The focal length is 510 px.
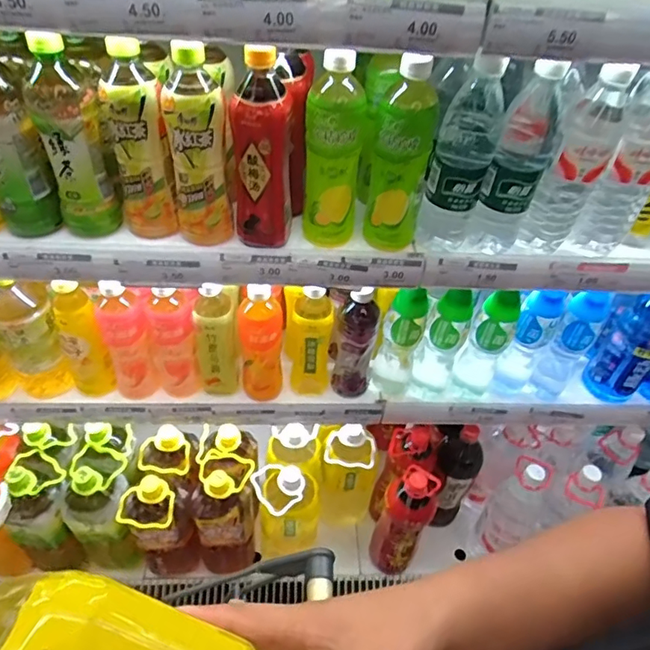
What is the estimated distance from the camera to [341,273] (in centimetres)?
63.6

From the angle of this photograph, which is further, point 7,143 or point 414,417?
point 414,417

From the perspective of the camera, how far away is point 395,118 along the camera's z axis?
525 mm

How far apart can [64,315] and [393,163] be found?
50.2 cm

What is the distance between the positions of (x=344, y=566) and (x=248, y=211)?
768mm

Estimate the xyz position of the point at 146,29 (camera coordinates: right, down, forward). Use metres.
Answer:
(-0.152, -0.251, 0.435)

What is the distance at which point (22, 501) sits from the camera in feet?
2.72

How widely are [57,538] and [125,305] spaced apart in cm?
47.4

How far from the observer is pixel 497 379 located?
891 millimetres

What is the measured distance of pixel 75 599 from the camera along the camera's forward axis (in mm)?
232

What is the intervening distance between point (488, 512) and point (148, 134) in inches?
34.44

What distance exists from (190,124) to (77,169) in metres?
0.15

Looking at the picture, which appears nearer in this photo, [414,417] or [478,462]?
[414,417]

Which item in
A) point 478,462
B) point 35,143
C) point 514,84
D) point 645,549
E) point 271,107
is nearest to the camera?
point 645,549

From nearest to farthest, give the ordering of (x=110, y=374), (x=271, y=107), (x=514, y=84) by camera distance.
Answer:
(x=271, y=107) → (x=514, y=84) → (x=110, y=374)

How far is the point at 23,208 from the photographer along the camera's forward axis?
0.59 metres

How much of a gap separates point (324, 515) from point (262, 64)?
2.872 feet

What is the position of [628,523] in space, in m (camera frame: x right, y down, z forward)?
(0.229, 0.150, 0.387)

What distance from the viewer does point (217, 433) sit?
3.035 feet

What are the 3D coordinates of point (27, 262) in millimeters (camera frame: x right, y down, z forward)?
(-351, -74, 605)

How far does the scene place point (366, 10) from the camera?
42.7 cm

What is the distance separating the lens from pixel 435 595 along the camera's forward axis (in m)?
0.32

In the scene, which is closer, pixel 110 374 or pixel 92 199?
pixel 92 199
